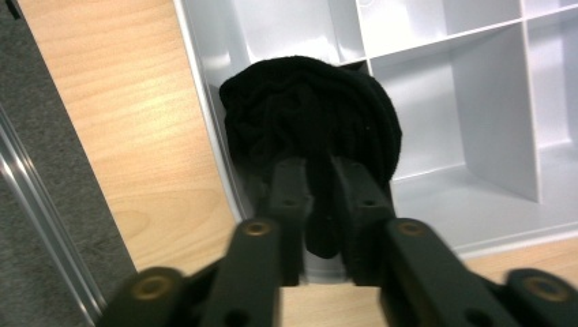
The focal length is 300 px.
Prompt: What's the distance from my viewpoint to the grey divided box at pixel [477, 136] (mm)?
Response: ~161 mm

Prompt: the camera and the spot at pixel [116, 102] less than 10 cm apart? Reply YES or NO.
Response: NO

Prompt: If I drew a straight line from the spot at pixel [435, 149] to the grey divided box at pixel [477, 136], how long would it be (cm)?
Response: ~2.3 cm

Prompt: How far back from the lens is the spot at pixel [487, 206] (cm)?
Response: ~13.8 cm

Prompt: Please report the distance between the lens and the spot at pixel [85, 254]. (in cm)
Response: ~88.0 cm

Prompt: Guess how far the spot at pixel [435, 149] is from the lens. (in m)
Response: ~0.177 m

